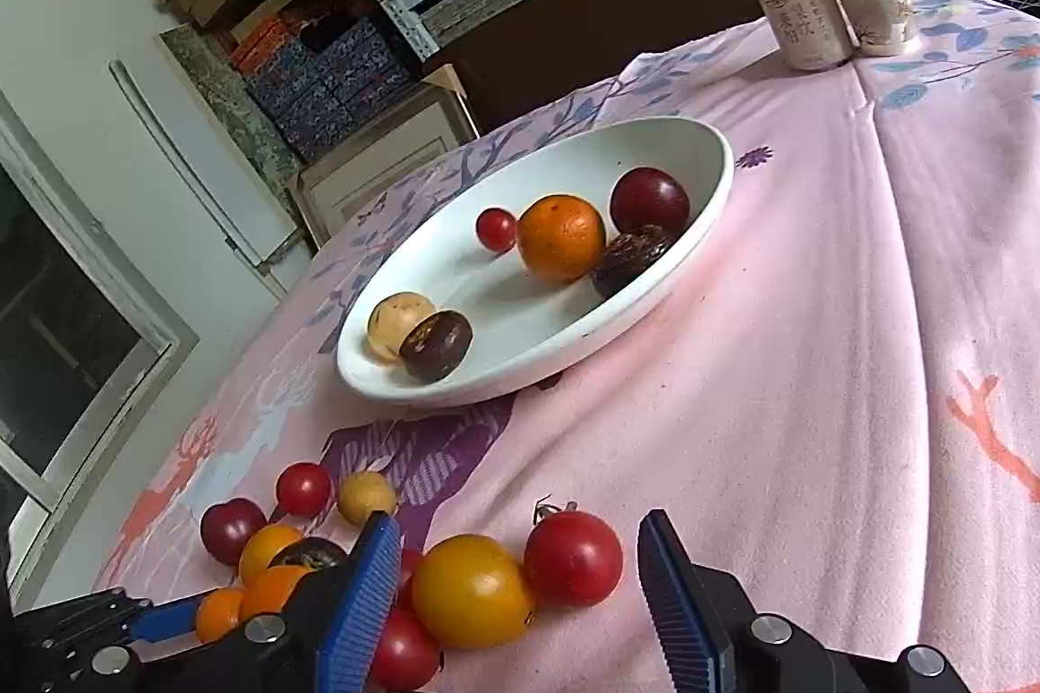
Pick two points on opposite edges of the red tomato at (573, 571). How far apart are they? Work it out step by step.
Physical span ≈ 2.9 cm
Edge pixels: (573, 509), (573, 608)
Span in the image = 608 − 509 = 99 px
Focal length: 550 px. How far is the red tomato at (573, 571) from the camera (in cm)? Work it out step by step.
Distance = focal length × physical span ÷ span in the image = 550 × 2.9 ÷ 99 = 16.1 cm
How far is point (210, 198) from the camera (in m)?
1.335
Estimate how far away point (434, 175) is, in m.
0.659
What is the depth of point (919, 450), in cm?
12.6
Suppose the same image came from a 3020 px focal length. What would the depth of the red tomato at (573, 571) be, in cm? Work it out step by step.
Distance = focal length × physical span ÷ span in the image = 3020 × 2.9 ÷ 99 = 88.5 cm
